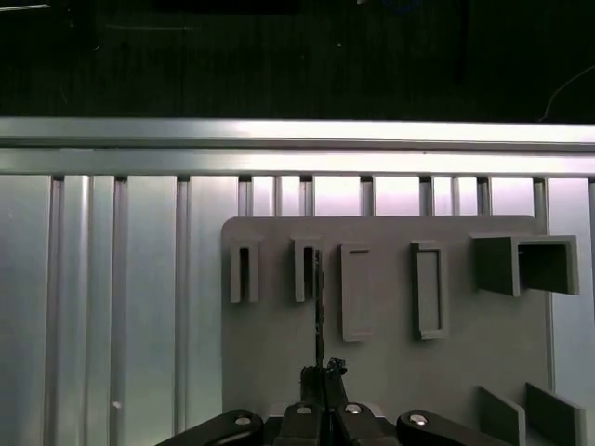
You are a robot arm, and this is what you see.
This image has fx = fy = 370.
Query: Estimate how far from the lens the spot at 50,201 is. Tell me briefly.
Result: The depth of the spot at 50,201 is 230 millimetres.
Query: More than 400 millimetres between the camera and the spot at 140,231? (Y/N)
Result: N
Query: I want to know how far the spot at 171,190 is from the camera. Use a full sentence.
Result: From where the picture was taken, the spot at 171,190 is about 234 millimetres away.
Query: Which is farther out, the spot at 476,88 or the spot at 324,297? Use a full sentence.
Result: Between the spot at 324,297 and the spot at 476,88, the one that lies farther from the camera is the spot at 476,88.
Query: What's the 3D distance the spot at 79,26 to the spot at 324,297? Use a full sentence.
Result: Going straight from the spot at 79,26 to the spot at 324,297 covers 1173 millimetres.
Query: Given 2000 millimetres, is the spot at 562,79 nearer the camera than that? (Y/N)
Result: Y
